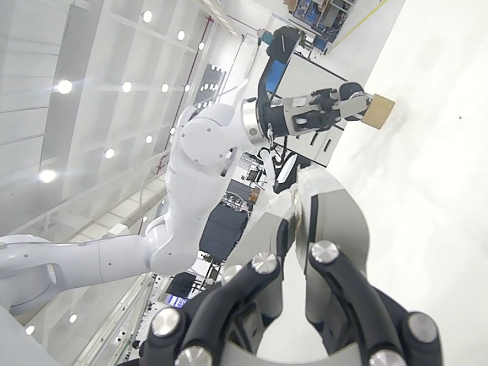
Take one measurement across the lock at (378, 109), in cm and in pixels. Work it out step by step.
Physical size ≈ 4.4 cm
Opposite edges: (371, 126), (384, 98)
Apparent size = √((384 − 371)² + (126 − 98)²) = 31 px
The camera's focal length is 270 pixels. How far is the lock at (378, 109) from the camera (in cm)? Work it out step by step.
Depth = focal length × physical size / apparent size = 270 × 4.4 / 31 = 38.3 cm
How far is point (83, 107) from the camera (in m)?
3.761
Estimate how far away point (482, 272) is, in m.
0.171
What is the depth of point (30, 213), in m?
3.624
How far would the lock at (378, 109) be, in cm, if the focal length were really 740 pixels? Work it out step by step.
Depth = focal length × physical size / apparent size = 740 × 4.4 / 31 = 105.0 cm
